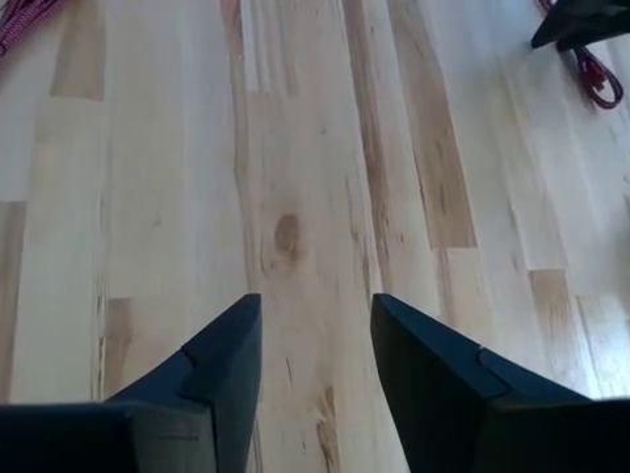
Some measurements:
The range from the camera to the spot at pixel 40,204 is 23.2 cm.
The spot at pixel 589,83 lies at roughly 44.1 cm from the camera.
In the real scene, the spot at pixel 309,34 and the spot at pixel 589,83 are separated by 29.5 cm, point to point.
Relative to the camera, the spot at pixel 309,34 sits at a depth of 33.8 cm.
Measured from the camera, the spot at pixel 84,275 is 23.1 cm away.
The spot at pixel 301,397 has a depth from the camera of 25.9 cm.
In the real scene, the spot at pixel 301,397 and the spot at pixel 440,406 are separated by 20.2 cm, point to point.
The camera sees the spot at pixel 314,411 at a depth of 25.9 cm.
